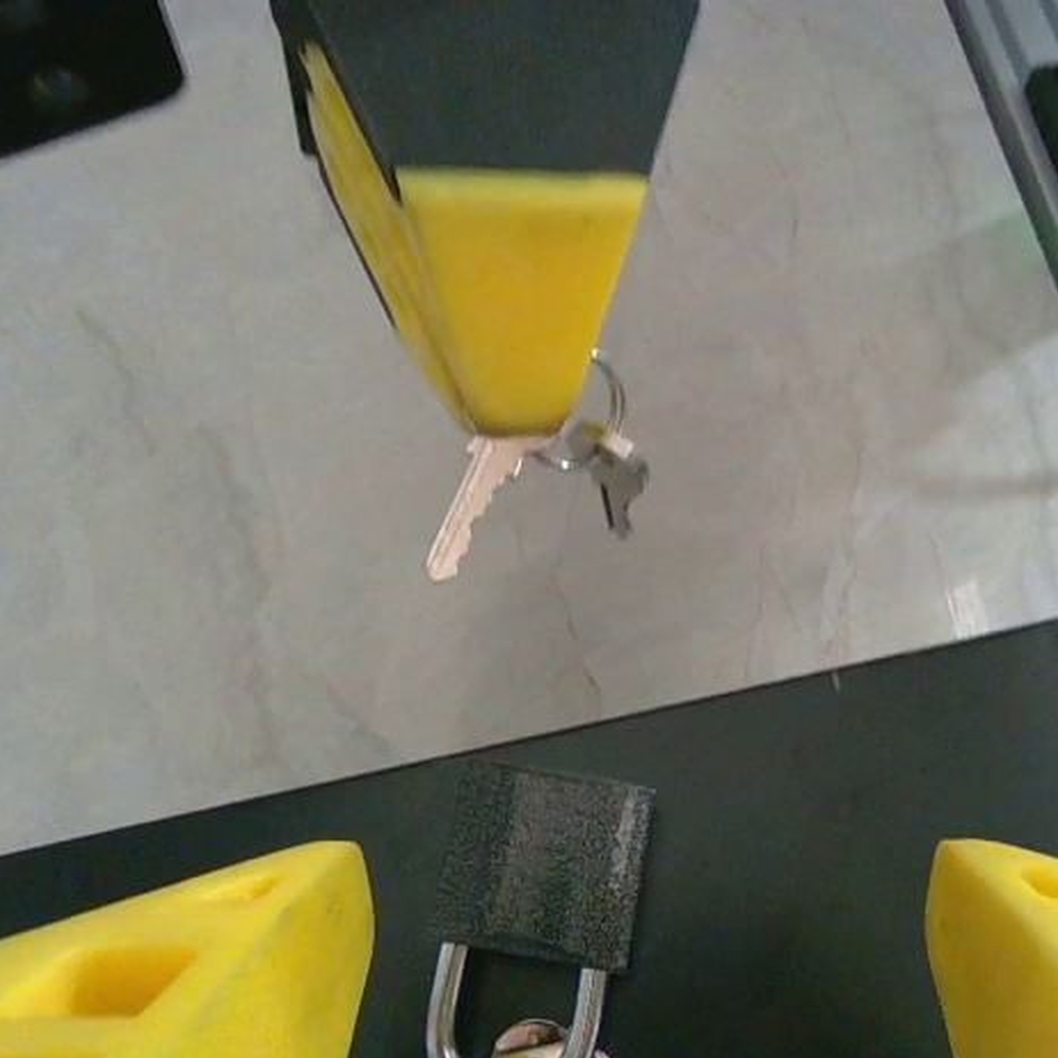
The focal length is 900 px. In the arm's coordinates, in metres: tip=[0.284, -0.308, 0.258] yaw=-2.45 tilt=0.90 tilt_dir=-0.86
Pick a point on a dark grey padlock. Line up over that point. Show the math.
Dark grey padlock: pixel (538, 860)
Going straight down, the gripper lands at: (659, 924)
Gap right in the image ~ -0.019 m
Gap up in the image ~ 0.009 m
Image right, in the arm's axes = (cos(yaw), sin(yaw)) = (cos(-2.45), sin(-2.45)) = (-0.770, -0.638)
Image up, in the arm's axes = (-sin(yaw), cos(yaw)) = (0.638, -0.770)
Move = gap right * image right + gap up * image up = -0.019 * (-0.770, -0.638) + 0.009 * (0.638, -0.770) = (0.020, 0.005) m
New position = tip + move = (0.284, -0.308) + (0.020, 0.005) = (0.304, -0.303) m
Distance to move = sqrt(0.020**2 + 0.005**2) = 0.021 m
Lined up before the move (within 0.02 m)? 0.021 >= 0.02, so no
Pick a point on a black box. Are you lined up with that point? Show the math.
Black box: pixel (885, 826)
Going straight down, the gripper lands at: (659, 924)
Gap right in the image ~ 0.039 m
Gap up in the image ~ 0.014 m
Image right, in the arm's axes = (cos(yaw), sin(yaw)) = (cos(-2.45), sin(-2.45)) = (-0.770, -0.638)
Image up, in the arm's axes = (-sin(yaw), cos(yaw)) = (0.638, -0.770)
Move = gap right * image right + gap up * image up = 0.039 * (-0.770, -0.638) + 0.014 * (0.638, -0.770) = (-0.021, -0.036) m
New position = tip + move = (0.284, -0.308) + (-0.021, -0.036) = (0.263, -0.344) m
Distance to move = sqrt((-0.021)**2 + (-0.036)**2) = 0.042 m
Lined up (within 0.02 m)? 0.042 >= 0.02, so no
